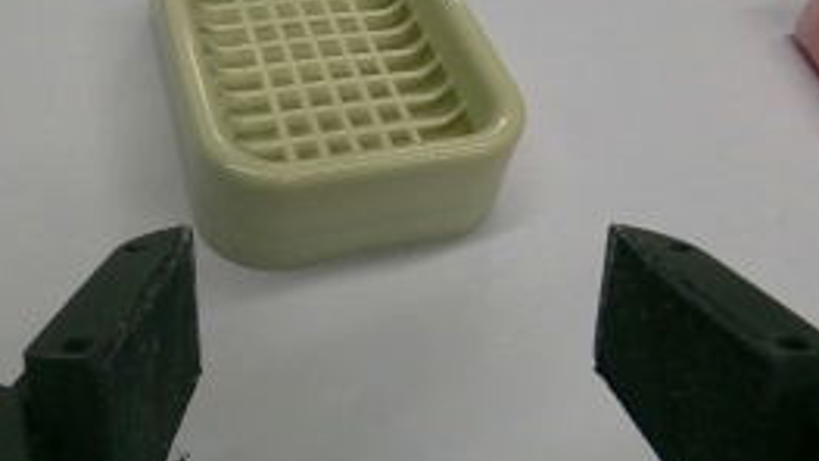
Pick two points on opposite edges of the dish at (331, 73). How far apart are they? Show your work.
Real size ≈ 8.7 cm
Edges: (171, 95), (483, 36)
Size in pixels = √((483 − 171)² + (95 − 36)²) = 318 px
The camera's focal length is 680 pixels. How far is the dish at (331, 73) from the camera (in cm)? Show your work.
Depth = focal length × real size ÷ size in pixels = 680 × 8.7 ÷ 318 = 18.6 cm
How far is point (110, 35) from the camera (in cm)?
22.1
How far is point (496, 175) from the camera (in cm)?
17.7
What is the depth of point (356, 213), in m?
0.168
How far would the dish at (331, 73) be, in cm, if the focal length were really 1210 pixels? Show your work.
Depth = focal length × real size ÷ size in pixels = 1210 × 8.7 ÷ 318 = 33.1 cm
